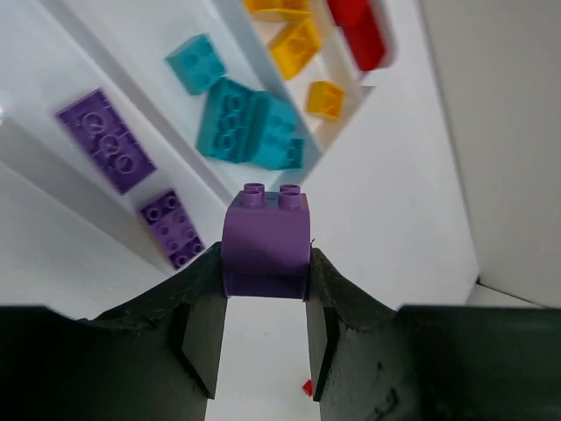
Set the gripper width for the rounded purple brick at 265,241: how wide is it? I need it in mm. 32 mm
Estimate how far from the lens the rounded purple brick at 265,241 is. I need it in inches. 4.9 in
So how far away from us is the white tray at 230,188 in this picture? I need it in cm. 30.6 cm
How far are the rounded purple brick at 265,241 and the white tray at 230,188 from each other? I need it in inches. 7.4 in
